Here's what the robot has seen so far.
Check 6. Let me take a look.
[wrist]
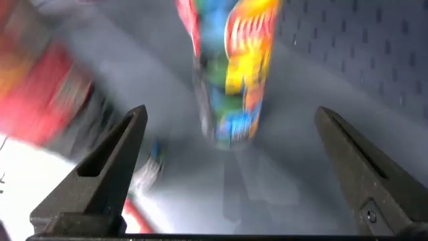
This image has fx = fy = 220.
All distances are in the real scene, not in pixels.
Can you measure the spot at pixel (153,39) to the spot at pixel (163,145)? ~19.1cm
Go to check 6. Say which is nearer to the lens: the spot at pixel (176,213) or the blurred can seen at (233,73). the blurred can seen at (233,73)
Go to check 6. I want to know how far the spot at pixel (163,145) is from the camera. ~27.3cm
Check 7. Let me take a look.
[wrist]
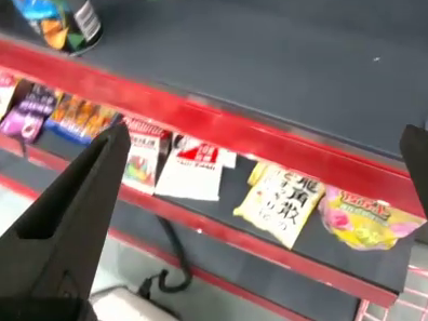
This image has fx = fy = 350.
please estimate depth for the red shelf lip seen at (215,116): ~34.3cm
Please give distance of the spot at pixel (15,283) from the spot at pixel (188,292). ~115.4cm
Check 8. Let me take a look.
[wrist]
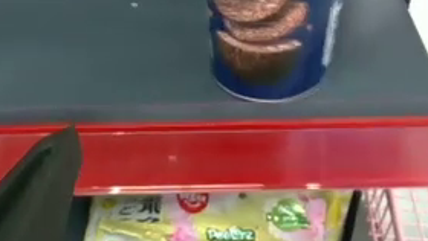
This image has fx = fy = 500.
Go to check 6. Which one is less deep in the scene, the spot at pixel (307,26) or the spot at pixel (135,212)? the spot at pixel (135,212)
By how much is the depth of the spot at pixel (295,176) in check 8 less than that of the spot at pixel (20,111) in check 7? 64.7cm
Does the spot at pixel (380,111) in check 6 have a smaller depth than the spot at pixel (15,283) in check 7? no
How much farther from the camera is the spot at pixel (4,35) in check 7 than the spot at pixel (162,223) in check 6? 21.2cm
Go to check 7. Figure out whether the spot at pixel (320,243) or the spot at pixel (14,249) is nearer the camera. the spot at pixel (14,249)
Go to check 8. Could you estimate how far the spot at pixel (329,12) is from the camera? ~24.4cm
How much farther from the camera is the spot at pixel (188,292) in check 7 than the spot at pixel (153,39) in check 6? 78.9cm
